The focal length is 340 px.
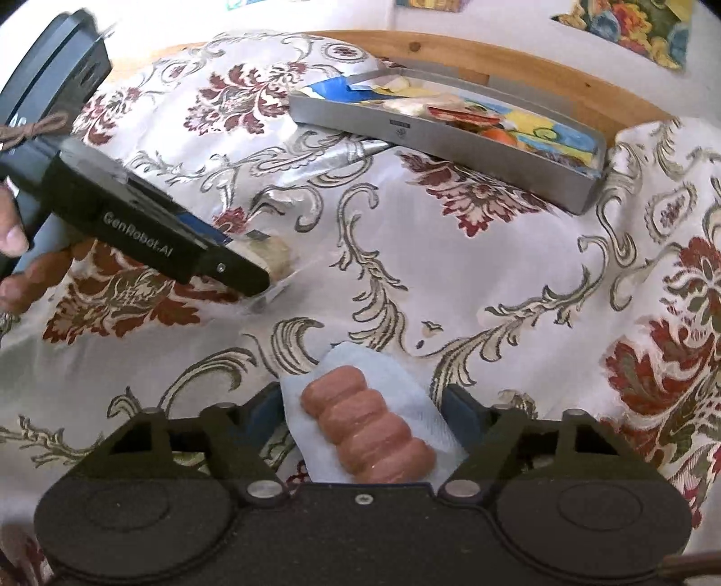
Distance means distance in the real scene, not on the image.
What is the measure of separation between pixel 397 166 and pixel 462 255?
0.370ft

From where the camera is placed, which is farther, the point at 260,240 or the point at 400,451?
the point at 260,240

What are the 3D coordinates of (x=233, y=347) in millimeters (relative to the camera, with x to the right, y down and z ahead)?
(-71, 20, 172)

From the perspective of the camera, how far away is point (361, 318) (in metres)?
0.200

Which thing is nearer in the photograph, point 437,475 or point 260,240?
point 437,475

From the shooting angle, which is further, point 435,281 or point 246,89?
point 246,89

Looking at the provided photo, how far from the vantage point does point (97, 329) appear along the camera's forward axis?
15.6cm

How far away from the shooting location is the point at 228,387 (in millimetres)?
158

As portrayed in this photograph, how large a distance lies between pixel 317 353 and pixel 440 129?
0.221 meters

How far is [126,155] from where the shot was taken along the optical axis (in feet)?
1.058

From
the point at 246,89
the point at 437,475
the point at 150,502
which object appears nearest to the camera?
the point at 150,502

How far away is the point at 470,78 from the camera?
421 millimetres

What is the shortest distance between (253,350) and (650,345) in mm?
201

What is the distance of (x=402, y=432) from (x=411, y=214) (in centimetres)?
17.6

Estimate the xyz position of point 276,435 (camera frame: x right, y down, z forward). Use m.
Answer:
(-0.036, 0.050, 0.127)

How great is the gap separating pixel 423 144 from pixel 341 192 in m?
0.100

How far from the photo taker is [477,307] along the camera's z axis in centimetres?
20.0

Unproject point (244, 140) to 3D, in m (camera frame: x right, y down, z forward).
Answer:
(-0.145, -0.204, 0.349)

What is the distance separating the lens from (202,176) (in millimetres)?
316

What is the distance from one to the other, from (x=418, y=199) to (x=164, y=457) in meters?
0.242

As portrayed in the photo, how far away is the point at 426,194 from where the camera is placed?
0.252 meters

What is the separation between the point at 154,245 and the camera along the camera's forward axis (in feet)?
0.373

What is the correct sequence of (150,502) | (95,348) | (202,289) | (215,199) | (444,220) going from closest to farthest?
(150,502)
(95,348)
(202,289)
(444,220)
(215,199)
